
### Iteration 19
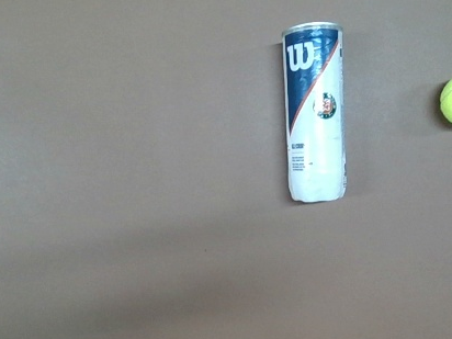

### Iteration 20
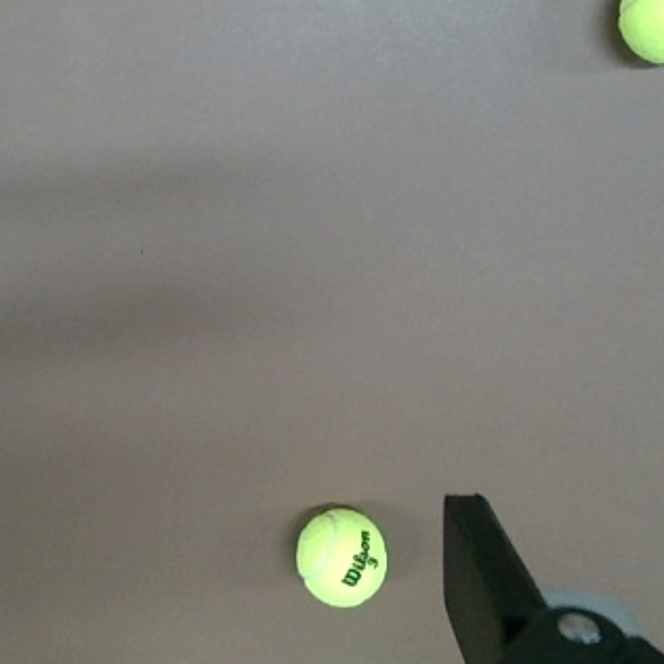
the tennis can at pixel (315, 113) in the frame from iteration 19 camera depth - 20 inches
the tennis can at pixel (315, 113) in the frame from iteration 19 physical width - 3 inches
